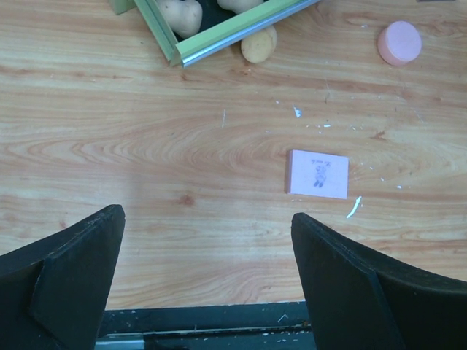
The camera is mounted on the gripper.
1. Would a gripper nudging the pink round disc straight to the image's vertical midline push it left or right?
left
2. Should the camera swing right or left to carry the pink round disc away from the centre of the view?
left
